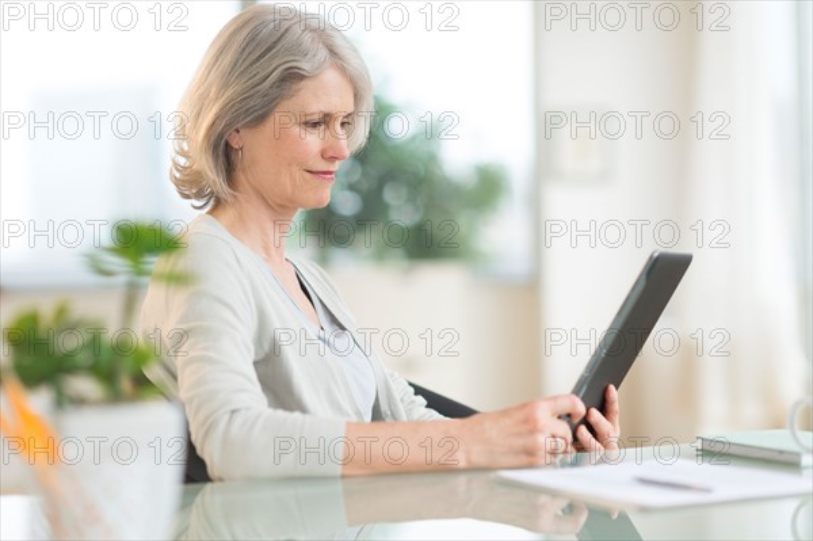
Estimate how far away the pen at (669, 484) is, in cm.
204.0
